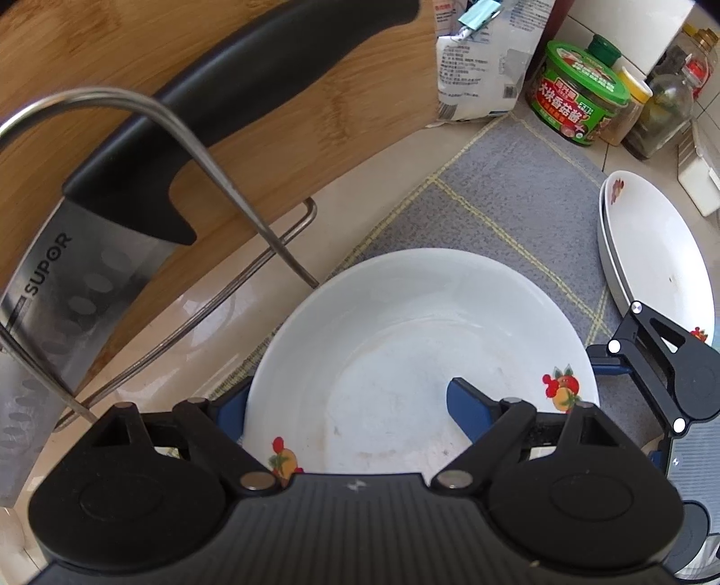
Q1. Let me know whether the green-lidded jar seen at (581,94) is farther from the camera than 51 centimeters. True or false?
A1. false

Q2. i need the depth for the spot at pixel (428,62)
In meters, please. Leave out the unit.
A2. 0.139

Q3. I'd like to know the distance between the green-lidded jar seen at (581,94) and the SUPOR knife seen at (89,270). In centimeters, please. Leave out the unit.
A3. 37.3

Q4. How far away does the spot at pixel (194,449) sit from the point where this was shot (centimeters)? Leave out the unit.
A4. 7.3

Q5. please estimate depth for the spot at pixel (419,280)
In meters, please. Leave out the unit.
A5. 0.157

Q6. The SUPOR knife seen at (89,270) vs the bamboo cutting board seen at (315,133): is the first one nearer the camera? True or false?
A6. true

